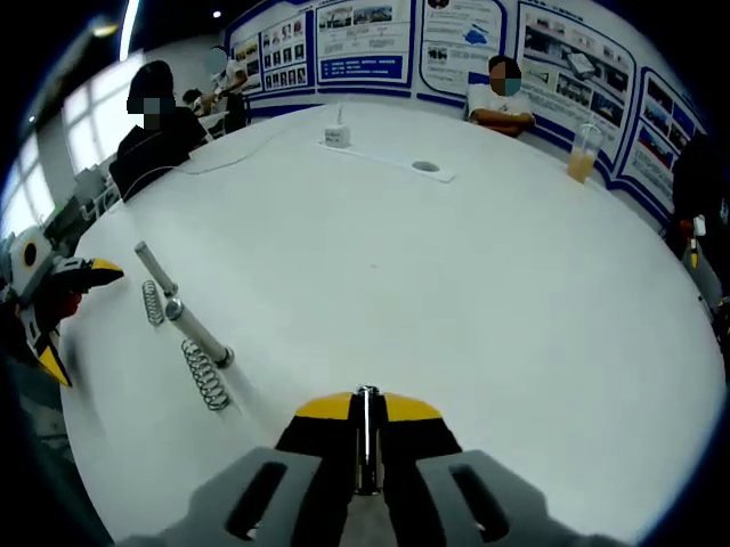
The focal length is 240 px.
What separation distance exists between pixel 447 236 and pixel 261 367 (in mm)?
186

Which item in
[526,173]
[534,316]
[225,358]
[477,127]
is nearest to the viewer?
[225,358]

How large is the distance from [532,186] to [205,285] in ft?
1.561

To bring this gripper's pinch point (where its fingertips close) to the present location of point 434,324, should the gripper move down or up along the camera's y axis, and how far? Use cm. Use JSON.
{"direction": "up", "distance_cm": 3.4}

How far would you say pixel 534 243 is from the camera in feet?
0.698

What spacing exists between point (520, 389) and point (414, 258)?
12.8cm

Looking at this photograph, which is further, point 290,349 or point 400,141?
point 400,141

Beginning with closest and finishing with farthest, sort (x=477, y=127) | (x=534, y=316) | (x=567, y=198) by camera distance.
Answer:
(x=534, y=316) < (x=567, y=198) < (x=477, y=127)

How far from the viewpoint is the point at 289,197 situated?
25.7cm

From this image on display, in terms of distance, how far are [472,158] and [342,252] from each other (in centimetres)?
34.0

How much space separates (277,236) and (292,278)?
5.8cm

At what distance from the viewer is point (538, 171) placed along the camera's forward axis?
15.33 inches

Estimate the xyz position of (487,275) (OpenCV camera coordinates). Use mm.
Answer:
(97, -5, 180)

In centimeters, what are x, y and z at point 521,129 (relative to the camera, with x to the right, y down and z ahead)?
(88.0, -87.9, 96.8)

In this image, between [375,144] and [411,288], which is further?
[375,144]

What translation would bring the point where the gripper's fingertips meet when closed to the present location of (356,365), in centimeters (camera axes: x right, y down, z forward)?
(-1.1, -1.3, 0.8)

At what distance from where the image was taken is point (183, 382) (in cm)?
11.5

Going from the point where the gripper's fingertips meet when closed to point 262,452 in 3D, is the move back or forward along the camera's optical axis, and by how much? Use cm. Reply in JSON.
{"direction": "back", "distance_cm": 7.4}

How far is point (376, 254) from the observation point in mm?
194

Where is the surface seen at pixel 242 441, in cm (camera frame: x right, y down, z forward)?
(-7.1, 8.9, 9.8)

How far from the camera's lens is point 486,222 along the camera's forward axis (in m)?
0.231

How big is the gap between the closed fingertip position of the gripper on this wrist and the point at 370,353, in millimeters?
23

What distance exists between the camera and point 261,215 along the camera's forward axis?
23.3 cm

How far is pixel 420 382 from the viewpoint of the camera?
126 mm

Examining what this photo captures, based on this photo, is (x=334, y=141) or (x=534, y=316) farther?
(x=334, y=141)

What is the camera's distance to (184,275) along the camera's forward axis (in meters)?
0.178

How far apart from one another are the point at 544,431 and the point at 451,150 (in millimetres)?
452
